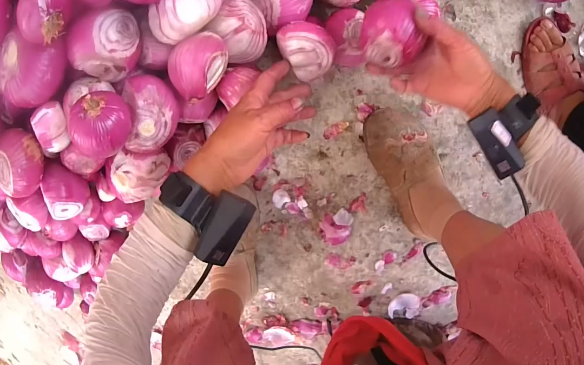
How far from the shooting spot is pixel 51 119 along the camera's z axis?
30.2cm

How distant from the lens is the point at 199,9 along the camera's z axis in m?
0.299

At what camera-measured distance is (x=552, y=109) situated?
39.0 centimetres

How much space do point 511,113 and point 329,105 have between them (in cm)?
26.2

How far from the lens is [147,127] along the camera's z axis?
342mm

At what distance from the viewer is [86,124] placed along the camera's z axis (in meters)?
0.279

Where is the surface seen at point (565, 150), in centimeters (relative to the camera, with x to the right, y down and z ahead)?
(26.9, -2.5, 24.7)

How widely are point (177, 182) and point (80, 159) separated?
0.172m

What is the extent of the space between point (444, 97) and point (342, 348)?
1.062ft

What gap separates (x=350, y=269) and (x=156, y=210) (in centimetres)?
38.9

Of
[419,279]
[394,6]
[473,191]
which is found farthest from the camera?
[419,279]

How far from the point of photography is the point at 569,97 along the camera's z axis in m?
0.367

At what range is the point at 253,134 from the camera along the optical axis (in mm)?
308

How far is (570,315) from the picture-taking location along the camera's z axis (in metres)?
0.144

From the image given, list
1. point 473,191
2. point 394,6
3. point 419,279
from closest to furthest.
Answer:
1. point 394,6
2. point 473,191
3. point 419,279

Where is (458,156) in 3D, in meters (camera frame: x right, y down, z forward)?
(0.265, -0.038, 0.485)

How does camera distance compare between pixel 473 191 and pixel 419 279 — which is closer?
pixel 473 191

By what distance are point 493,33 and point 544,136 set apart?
0.246 meters

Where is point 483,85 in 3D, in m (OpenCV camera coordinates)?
(0.192, -0.096, 0.286)

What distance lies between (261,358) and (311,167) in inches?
19.33

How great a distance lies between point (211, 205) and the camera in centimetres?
31.0

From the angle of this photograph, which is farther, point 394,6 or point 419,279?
point 419,279
